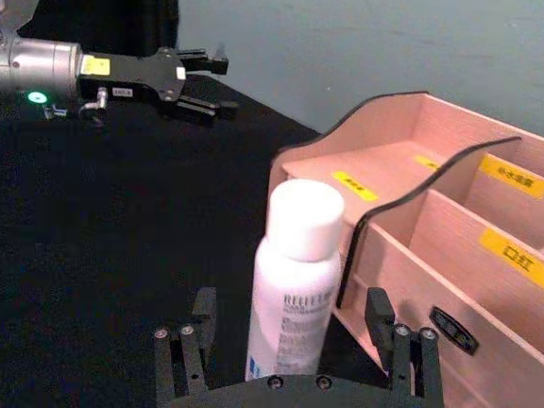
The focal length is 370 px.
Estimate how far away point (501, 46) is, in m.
0.389
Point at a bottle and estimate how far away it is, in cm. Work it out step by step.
Position in the image: (296, 267)
Edge pixels: (254, 277), (339, 283)
Size in pixels = √((339 - 254)² + (283 - 277)²) = 85 px
Real size ≈ 4.2 cm
Depth = focal length × real size / size in pixels = 370 × 4.2 / 85 = 18.3 cm
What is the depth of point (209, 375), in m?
0.249
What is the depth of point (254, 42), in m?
0.725
